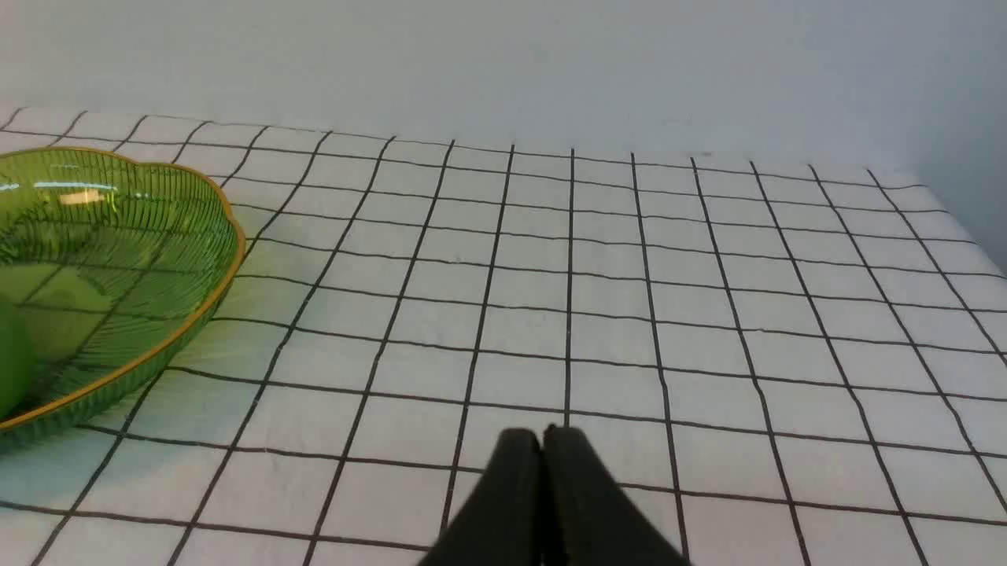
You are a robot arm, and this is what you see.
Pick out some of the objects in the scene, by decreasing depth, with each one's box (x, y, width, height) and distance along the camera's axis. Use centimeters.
green plastic bowl: [0, 147, 245, 304], 41.2 cm
green round object: [0, 296, 35, 121], 29.6 cm

